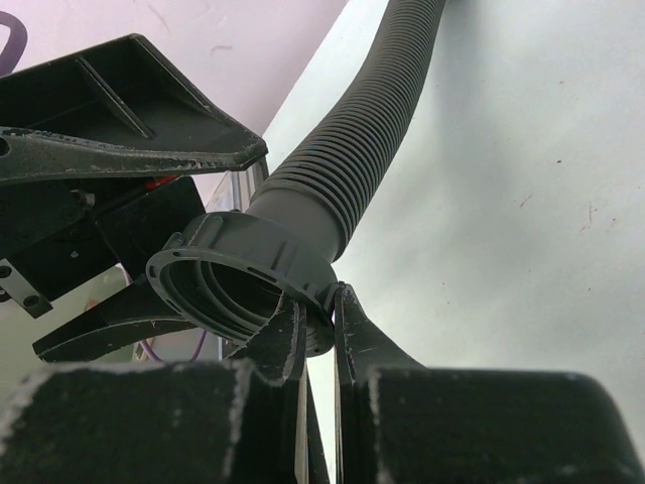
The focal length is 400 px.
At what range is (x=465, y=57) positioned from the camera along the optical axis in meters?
0.326

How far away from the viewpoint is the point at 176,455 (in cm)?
2.9

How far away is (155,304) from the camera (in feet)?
0.645

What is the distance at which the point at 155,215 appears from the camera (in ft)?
0.644

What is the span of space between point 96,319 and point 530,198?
253 mm

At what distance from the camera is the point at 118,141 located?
151 mm

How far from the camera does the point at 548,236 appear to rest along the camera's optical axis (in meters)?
0.218

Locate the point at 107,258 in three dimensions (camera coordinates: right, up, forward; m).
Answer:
(-0.110, -0.010, 0.199)

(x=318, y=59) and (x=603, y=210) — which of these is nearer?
(x=603, y=210)

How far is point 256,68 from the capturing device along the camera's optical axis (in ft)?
2.135

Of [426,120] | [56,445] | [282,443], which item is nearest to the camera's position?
[56,445]

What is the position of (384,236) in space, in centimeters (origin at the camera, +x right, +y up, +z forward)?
(5.3, 0.2, 33.7)

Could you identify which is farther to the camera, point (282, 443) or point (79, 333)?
point (79, 333)

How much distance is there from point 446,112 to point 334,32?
1.100ft

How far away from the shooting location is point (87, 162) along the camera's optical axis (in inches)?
5.38

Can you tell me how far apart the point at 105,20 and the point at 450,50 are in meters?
0.506

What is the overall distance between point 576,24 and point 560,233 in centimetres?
14.4

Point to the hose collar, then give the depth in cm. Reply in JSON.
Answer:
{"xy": [252, 237], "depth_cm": 12.5}
